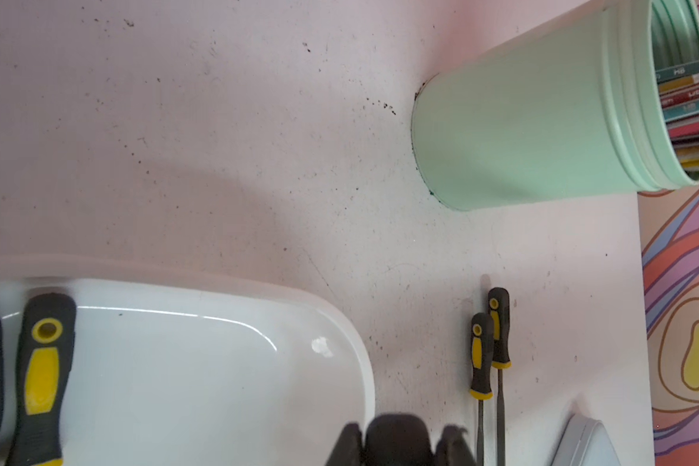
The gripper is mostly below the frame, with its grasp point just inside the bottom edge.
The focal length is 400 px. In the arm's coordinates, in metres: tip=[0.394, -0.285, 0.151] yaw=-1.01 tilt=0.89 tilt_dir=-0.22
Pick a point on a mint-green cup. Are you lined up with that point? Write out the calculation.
Mint-green cup: at (539, 123)
Going straight down, the gripper lands at: (222, 359)
Offset right in the image ~ 0.126 m
Offset up in the image ~ 0.114 m
Image right, in the arm's axes = (cos(yaw), sin(yaw)) = (cos(-1.01), sin(-1.01)) = (0.532, -0.847)
Image up, in the arm's axes = (-sin(yaw), cos(yaw)) = (0.847, 0.532)
Move = offset right * image right + offset up * image up = 0.126 * (0.532, -0.847) + 0.114 * (0.847, 0.532) = (0.164, -0.046) m
New position = tip + move = (0.394, -0.285) + (0.164, -0.046) = (0.558, -0.331) m
Distance to move = sqrt(0.164**2 + (-0.046)**2) = 0.170 m
Lined up (within 0.02 m)? 0.170 >= 0.02, so no
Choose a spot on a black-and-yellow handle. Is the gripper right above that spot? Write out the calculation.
Black-and-yellow handle: at (45, 349)
Going straight down, the gripper lands at: (222, 359)
Offset right in the image ~ -0.066 m
Offset up in the image ~ 0.015 m
Image right, in the arm's axes = (cos(yaw), sin(yaw)) = (cos(-1.01), sin(-1.01)) = (0.532, -0.847)
Image up, in the arm's axes = (-sin(yaw), cos(yaw)) = (0.847, 0.532)
Move = offset right * image right + offset up * image up = -0.066 * (0.532, -0.847) + 0.015 * (0.847, 0.532) = (-0.022, 0.064) m
New position = tip + move = (0.394, -0.285) + (-0.022, 0.064) = (0.372, -0.221) m
Distance to move = sqrt((-0.022)**2 + 0.064**2) = 0.068 m
Lined up (within 0.02 m)? 0.068 >= 0.02, so no
